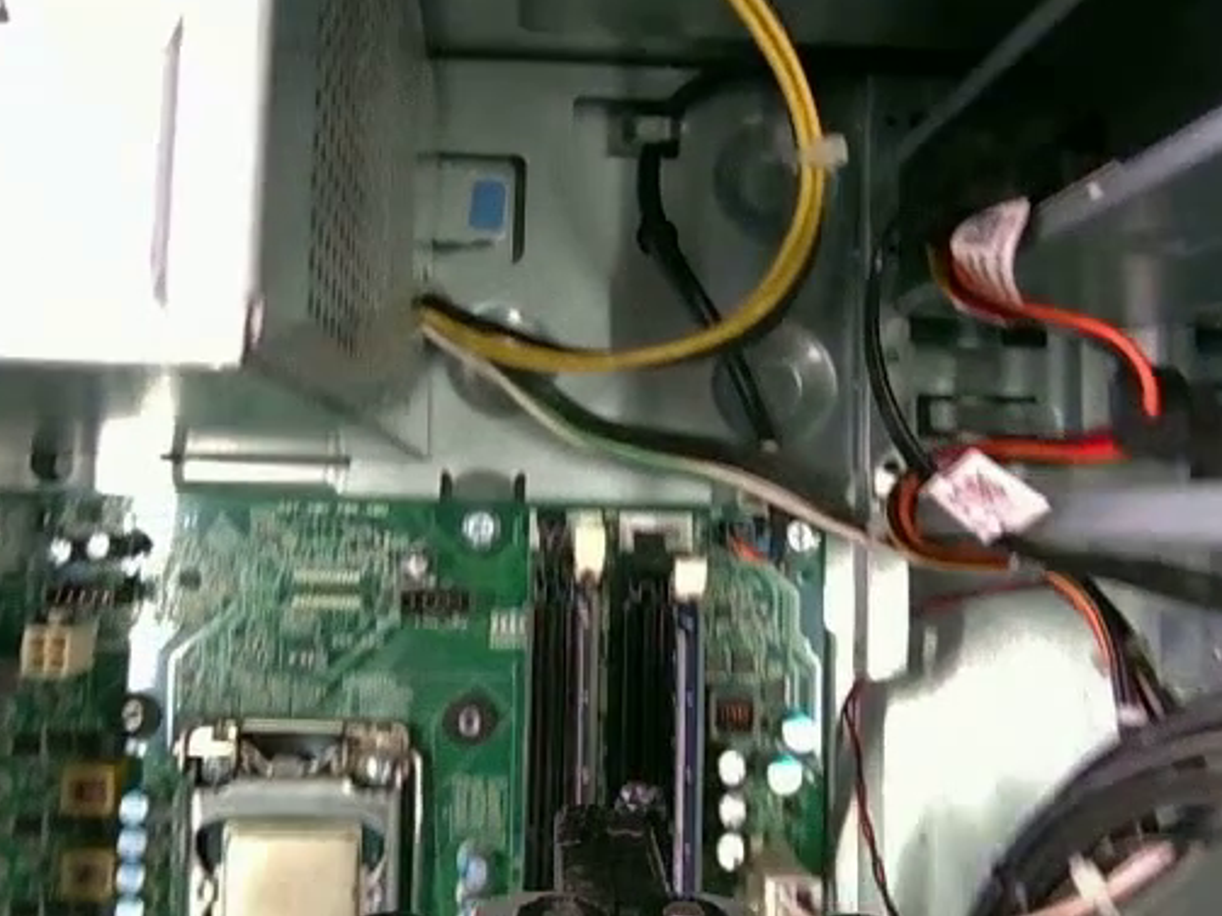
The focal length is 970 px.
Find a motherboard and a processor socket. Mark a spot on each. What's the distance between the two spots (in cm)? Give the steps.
Motherboard: pixel (108, 747), depth ≈ 21.4 cm
Processor socket: pixel (302, 807), depth ≈ 21.0 cm
Offset across the image ≈ 4.6 cm
Depth offset = 21.4 - 21.0 = 0.4 cm
Total distance = √(offset across the image² + depth offset²) = √(4.6² + 0.4²) = 4.6 cm
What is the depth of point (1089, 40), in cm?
15.3
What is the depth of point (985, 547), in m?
0.20
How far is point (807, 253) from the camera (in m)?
0.17
